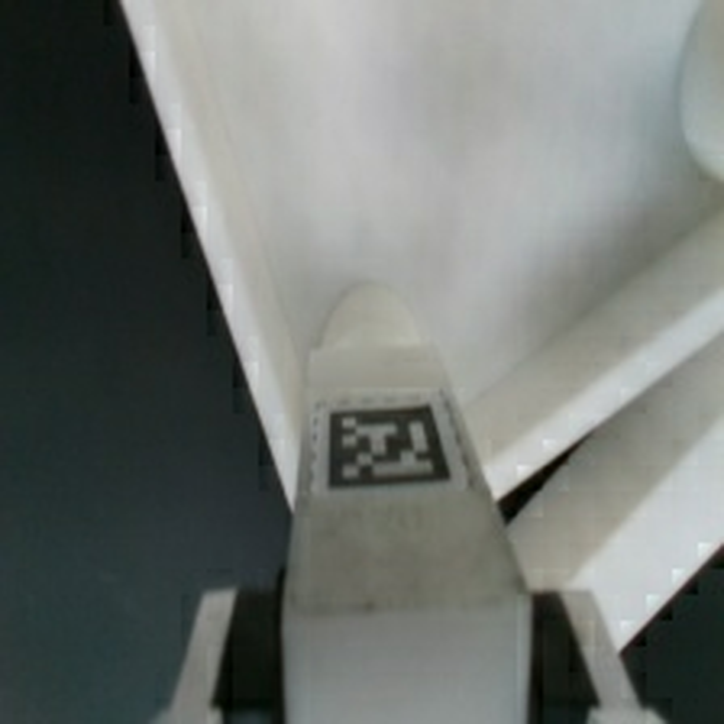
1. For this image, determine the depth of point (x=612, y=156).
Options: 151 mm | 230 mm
151 mm
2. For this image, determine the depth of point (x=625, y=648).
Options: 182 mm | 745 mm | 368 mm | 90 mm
182 mm
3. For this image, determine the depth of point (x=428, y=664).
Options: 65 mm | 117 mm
65 mm
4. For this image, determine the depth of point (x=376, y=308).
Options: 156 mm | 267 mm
156 mm
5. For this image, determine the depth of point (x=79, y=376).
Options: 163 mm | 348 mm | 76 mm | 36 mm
163 mm
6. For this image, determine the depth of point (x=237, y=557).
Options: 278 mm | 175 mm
175 mm
